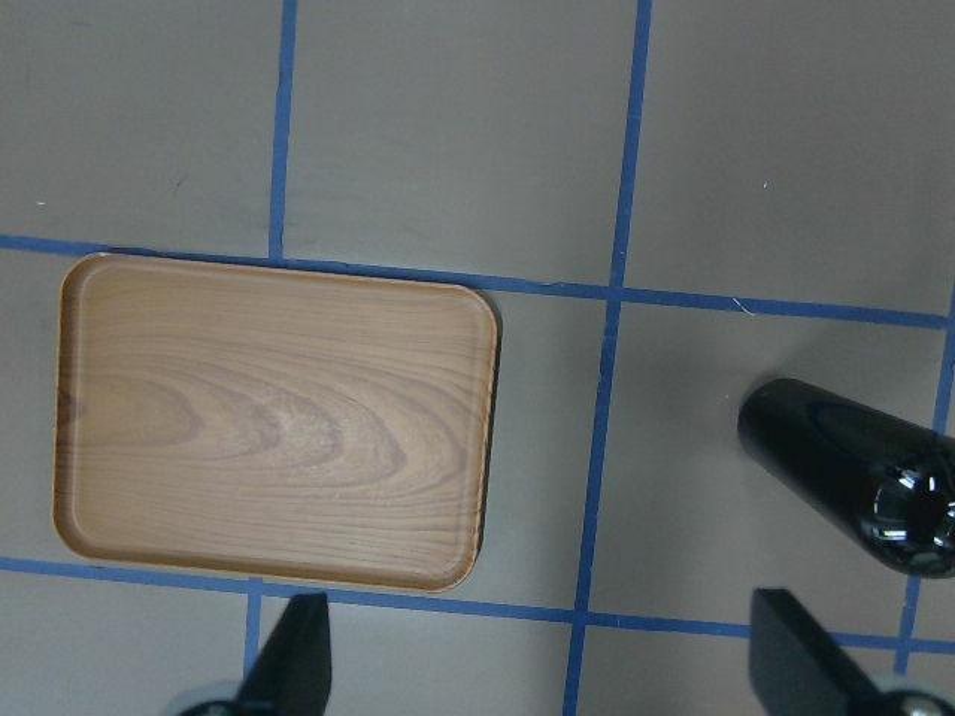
Any idea how wide the tray @ (263, 421) is? [centimeters] A rough figure will do. Leave out the unit.
31

